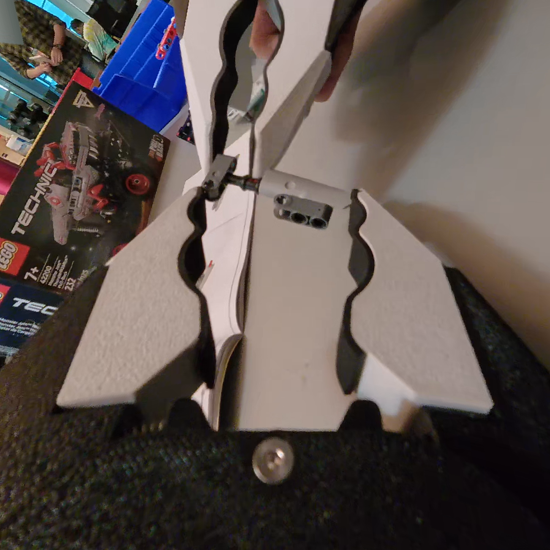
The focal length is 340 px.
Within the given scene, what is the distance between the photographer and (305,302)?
19.3 centimetres

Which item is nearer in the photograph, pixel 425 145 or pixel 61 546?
pixel 61 546

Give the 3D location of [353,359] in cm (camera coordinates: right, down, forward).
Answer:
(1.7, 1.7, 7.5)

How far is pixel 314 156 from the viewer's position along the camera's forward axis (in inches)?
8.95

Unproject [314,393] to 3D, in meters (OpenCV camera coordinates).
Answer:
(0.019, 0.054, 0.170)

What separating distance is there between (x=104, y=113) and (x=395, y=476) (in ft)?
1.634

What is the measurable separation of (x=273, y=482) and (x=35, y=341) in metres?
0.056

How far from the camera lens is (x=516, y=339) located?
0.247ft

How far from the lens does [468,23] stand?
168mm

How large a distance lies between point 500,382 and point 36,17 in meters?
3.925

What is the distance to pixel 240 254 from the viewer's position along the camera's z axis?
24.5 cm

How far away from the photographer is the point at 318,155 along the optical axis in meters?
0.226

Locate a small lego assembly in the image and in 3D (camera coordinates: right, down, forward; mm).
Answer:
(294, 184), at (8, -38, 135)

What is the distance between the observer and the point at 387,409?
0.072 m

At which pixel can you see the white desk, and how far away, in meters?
[486,127], 0.145 meters

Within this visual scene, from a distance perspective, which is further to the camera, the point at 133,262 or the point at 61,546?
the point at 133,262

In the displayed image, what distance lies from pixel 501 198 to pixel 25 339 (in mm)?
422

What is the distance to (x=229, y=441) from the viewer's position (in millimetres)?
56
